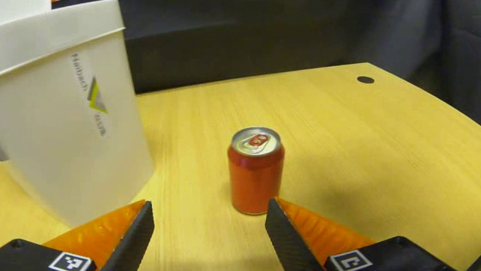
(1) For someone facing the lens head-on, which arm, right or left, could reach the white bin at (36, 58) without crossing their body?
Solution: right
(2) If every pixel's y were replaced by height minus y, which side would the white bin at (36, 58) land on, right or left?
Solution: left
